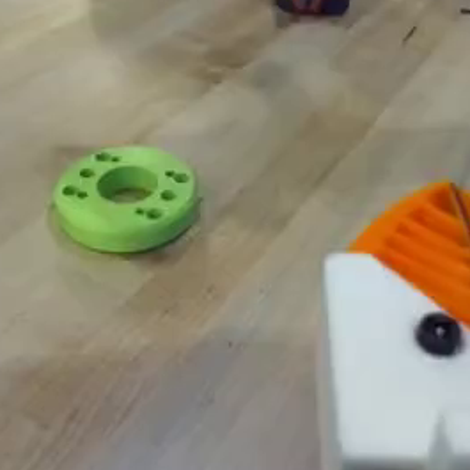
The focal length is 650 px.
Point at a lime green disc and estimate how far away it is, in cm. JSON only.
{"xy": [125, 195], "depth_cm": 43.1}
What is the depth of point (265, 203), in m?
0.442
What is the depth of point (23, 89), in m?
0.529
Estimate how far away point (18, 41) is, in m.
0.591
